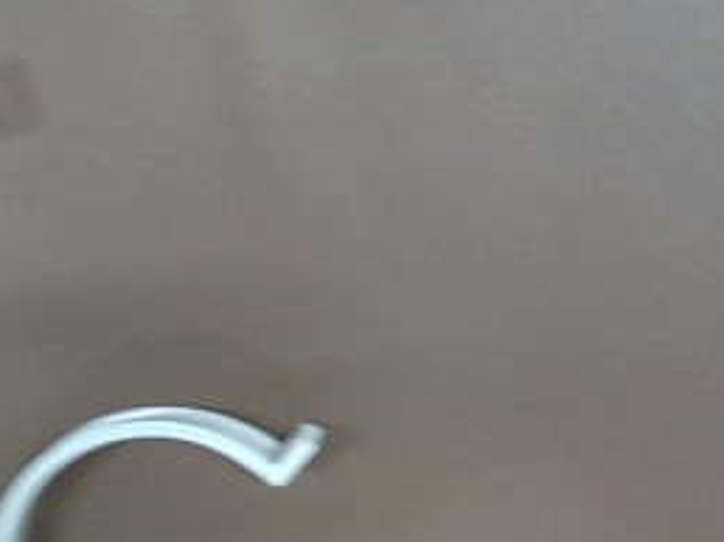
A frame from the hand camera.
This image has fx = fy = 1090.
The spot at 18,377 to the spot at 632,504, how far (inches)? Number only. 11.3
distance from camera to the spot at 18,377 (inches)? Number only. 19.2
From the camera, how far is the spot at 287,526 (inches)? Number only. 19.6
depth from camera for the spot at 54,248
Give it in inches. Number only. 18.9
Quick one: depth of the spot at 172,127 (inches)? Number only. 18.7
Range to the spot at 632,504 (inches)? Number only. 19.5
